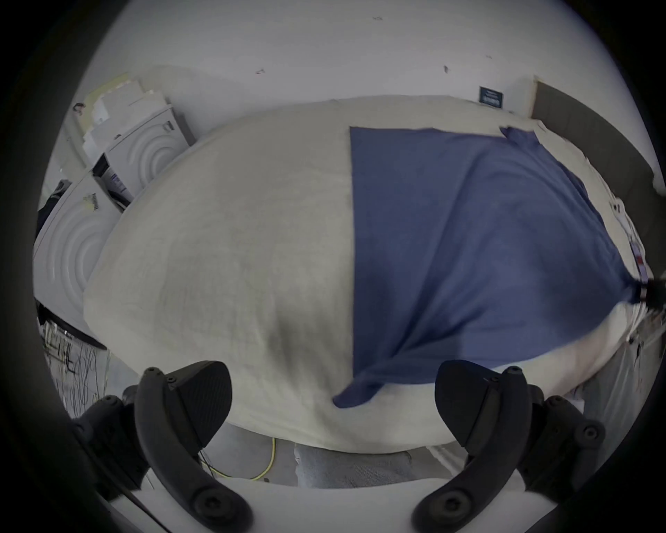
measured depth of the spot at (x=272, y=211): 266 mm
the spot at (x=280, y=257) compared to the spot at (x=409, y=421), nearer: the spot at (x=409, y=421)
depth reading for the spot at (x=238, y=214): 280 mm
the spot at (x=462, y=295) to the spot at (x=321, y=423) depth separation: 32 mm
